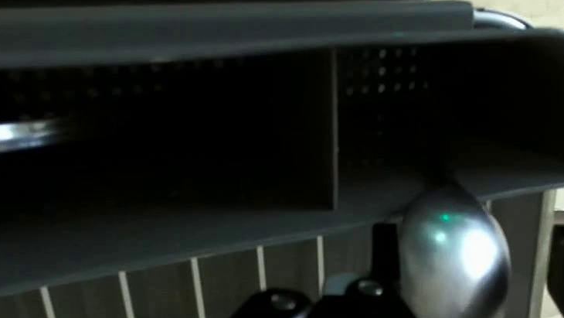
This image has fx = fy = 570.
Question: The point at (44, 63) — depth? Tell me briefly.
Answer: The distance from the camera to the point at (44, 63) is 12.7 cm.

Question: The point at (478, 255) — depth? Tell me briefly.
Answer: The distance from the camera to the point at (478, 255) is 15.2 cm.

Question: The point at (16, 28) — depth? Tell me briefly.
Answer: The distance from the camera to the point at (16, 28) is 15.4 cm.

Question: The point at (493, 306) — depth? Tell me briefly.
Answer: The distance from the camera to the point at (493, 306) is 15.2 cm.

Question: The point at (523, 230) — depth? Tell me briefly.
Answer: The distance from the camera to the point at (523, 230) is 23.8 cm.

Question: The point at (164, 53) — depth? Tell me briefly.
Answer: The distance from the camera to the point at (164, 53) is 13.1 cm.

